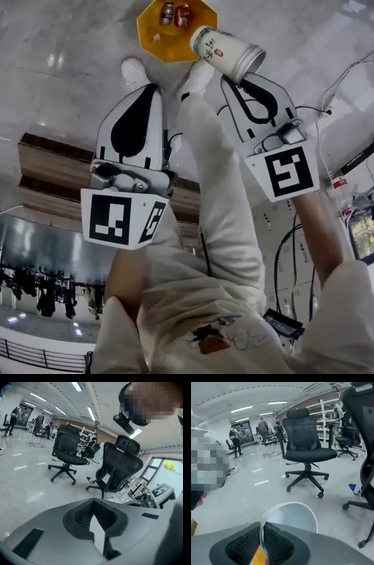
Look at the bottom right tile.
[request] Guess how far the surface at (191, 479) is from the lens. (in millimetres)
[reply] Approximately 73 millimetres.
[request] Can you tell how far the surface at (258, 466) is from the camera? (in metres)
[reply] Approximately 2.01 metres.
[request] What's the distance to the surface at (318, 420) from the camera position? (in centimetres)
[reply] Approximately 395 centimetres.
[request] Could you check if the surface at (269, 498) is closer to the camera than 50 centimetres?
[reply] No.
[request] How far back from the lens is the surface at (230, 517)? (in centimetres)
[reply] Approximately 70 centimetres.
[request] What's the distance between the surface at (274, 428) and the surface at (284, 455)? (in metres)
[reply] Approximately 0.37 metres.
